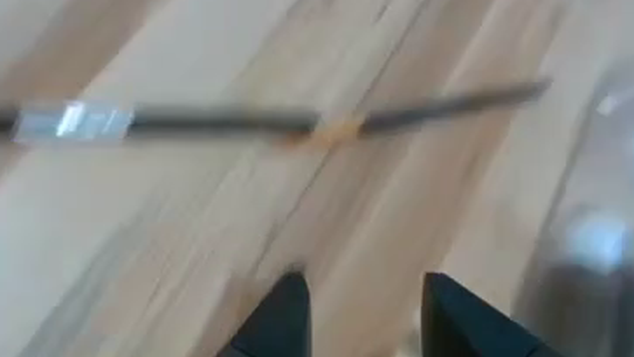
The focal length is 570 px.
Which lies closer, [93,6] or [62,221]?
[62,221]

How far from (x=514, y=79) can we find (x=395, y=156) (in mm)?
96

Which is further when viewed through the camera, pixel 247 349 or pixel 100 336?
pixel 100 336

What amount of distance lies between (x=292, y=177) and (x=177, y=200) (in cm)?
5.2

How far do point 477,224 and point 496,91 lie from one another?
0.257 ft

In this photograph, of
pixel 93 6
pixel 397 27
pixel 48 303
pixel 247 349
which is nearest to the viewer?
pixel 247 349

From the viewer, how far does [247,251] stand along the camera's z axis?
23.9 cm

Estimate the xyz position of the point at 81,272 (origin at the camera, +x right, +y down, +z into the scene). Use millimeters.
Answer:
(-89, 35, 212)

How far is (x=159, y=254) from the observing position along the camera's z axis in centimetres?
22.4

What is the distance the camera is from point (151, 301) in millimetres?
219

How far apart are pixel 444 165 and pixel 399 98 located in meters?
0.041

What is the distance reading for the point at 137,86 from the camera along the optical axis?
23.7 centimetres

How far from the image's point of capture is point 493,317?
0.083 metres

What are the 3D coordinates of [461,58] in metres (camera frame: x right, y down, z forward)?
(0.079, -0.065, 0.311)

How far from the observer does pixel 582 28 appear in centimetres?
35.6

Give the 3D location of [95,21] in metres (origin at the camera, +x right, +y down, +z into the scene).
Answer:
(-0.092, -0.065, 0.237)

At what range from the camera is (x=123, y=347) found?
0.691 feet

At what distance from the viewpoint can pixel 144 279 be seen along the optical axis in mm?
220

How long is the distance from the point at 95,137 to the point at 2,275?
0.203ft

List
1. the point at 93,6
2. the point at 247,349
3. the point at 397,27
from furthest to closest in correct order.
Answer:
the point at 397,27 > the point at 93,6 > the point at 247,349

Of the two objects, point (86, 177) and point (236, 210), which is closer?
point (86, 177)

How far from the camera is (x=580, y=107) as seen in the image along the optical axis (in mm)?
338
